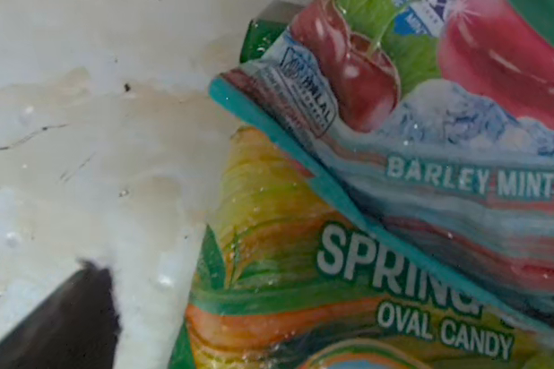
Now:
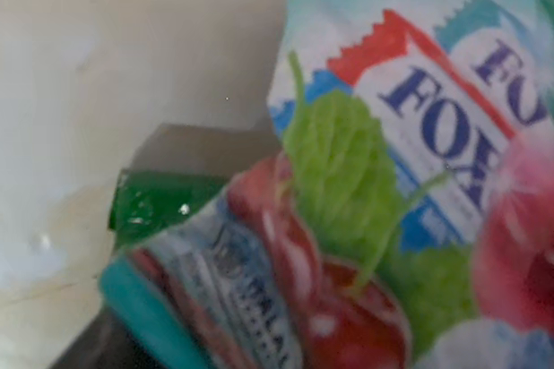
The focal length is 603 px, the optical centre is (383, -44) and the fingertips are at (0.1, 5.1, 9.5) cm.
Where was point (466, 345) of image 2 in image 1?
[433, 92]
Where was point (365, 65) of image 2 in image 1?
out of view
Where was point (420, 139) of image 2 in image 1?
out of view
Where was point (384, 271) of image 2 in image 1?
[384, 44]
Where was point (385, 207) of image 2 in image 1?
[385, 10]
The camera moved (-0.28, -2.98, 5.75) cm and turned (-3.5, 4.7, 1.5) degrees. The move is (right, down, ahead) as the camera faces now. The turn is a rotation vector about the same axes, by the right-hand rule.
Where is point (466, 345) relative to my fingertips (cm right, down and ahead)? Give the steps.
In image 1: (433, 92)
Lens distortion: small
Corrected for the turn = (433, 92) rotated by (3.5, -4.7, -1.5) degrees = (386, 53)
Shift in y = 53 - 345 = -292 px
Pixels from centre = 53 - (-44) = 97 px
Depth = (focal length * move down - pixels from centre * move ahead) / shift = (603 * (-2.98) - 97 * 5.75) / (-292) = (-1796.94 - 557.75) / (-292) = -2354.69 / (-292) = 8.1 cm
Right of the camera ≈ 1.1 cm
Down from the camera ≈ 4.9 cm
Offset = (right, down, depth) - fingertips = (1.1, 4.9, 8.1) - (0.1, 5.1, 9.5) = (1.0, -0.2, -1.4) cm
Would the fingertips close on that exact spot? yes
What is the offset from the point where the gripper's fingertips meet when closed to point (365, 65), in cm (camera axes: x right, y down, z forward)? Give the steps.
In image 1: out of view, so can't triangulate
Depth by eye ≈ 8.8 cm
Right of the camera = (x - centre x) * depth / focal length = (365 - 383) * 8.8 / 603 = -0.3 cm
Down from the camera = (y - centre y) * depth / focal length = (65 - (-44)) * 8.8 / 603 = 1.6 cm
Offset = (right, down, depth) - fingertips = (-0.3, 1.6, 8.8) - (0.1, 5.1, 9.5) = (-0.4, -3.5, -0.7) cm
Would the fingertips close on that exact spot? no
